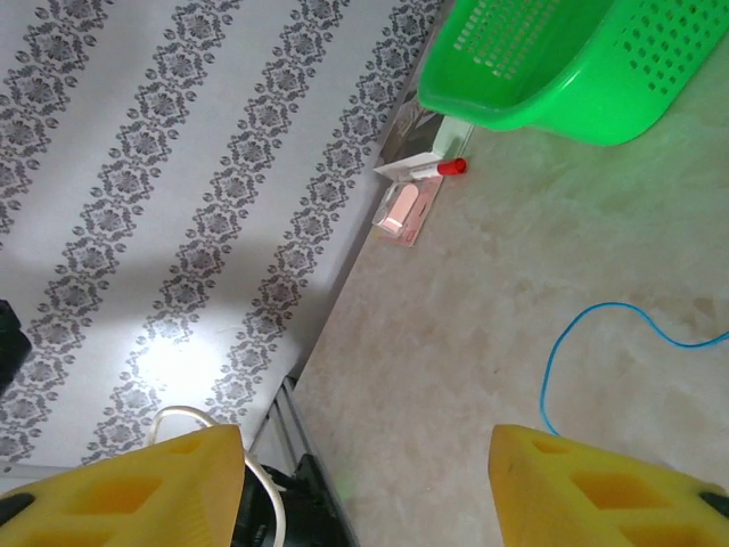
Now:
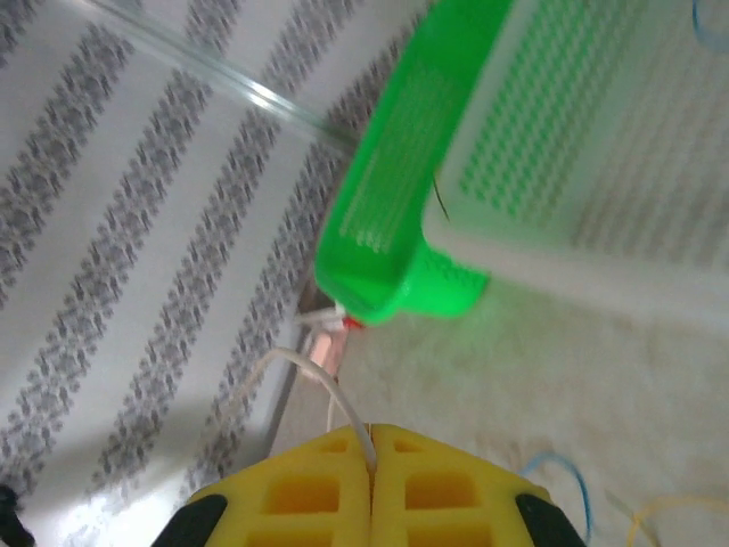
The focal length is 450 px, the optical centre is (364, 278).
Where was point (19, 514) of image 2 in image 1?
[86, 325]
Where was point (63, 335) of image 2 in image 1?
[126, 152]
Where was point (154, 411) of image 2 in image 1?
[216, 249]
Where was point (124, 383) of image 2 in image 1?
[187, 214]
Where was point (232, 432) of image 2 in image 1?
[294, 284]
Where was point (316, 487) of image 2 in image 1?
on the gripper
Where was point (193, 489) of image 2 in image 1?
[250, 334]
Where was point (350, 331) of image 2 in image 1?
[444, 180]
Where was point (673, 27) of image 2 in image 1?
out of view
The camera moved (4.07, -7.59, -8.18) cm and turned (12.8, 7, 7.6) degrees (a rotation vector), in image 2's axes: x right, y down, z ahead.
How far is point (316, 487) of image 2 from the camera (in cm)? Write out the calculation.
Match in image 1: it moves with the camera, so can't triangulate
Estimated depth: about 7.1 cm
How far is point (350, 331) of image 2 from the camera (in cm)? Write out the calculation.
Match in image 1: (444, 180)
Lens distortion: small
Corrected for the turn = (444, 180) rotated by (-12.8, -7, -7.6) degrees = (380, 277)
Parallax in y = 277 - 331 = -54 px
Pixels from centre = 277 - 278 = -1 px
Depth = (focal length * move down - pixels from centre * move ahead) / parallax = (450 * (-7.59) - (-1) * (-8.18)) / (-54) = (-3415.5 - 8.18) / (-54) = -3423.68 / (-54) = 63.4 cm
